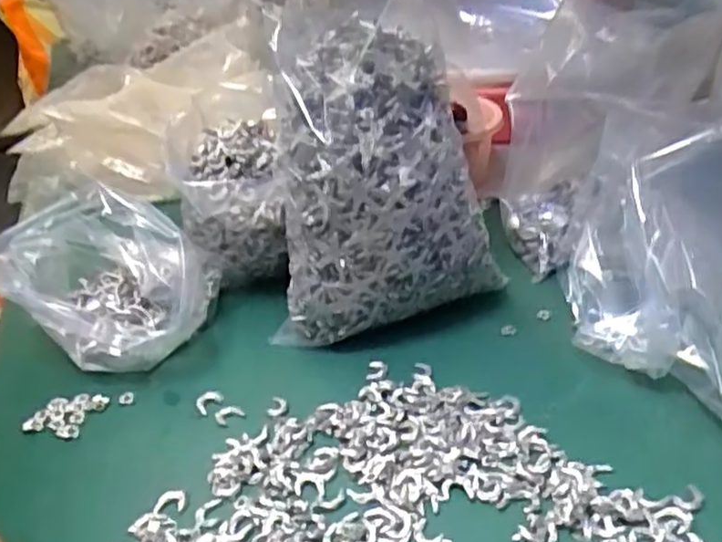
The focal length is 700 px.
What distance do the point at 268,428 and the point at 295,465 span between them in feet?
0.152

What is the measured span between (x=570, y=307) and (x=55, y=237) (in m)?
0.409

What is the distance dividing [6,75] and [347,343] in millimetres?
2480

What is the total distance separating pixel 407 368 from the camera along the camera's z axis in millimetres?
510

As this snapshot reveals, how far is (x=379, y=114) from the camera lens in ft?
1.557

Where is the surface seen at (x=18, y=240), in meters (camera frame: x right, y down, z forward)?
(-0.253, -0.022, 0.522)

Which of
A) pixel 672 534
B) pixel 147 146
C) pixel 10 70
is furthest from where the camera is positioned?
pixel 10 70

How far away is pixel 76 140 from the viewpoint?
0.816 m

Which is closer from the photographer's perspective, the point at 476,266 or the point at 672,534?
the point at 672,534

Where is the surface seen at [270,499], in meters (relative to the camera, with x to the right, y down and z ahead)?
(-0.053, 0.134, 0.407)

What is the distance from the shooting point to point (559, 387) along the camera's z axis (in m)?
0.471

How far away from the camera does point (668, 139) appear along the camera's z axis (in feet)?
1.798

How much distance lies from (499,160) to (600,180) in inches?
11.13

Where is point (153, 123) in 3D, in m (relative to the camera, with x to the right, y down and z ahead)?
(-0.237, -0.168, 0.806)

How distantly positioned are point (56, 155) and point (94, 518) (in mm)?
517

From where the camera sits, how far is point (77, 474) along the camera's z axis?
445mm

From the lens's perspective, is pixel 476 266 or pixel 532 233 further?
pixel 532 233

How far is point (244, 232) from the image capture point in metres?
0.571

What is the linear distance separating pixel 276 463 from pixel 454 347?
171 millimetres

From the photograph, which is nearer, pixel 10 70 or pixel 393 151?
pixel 393 151

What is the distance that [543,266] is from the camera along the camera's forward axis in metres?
0.594

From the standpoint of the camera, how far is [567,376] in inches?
18.89

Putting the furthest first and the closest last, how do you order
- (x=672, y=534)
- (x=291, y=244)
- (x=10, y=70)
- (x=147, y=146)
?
(x=10, y=70) → (x=147, y=146) → (x=291, y=244) → (x=672, y=534)
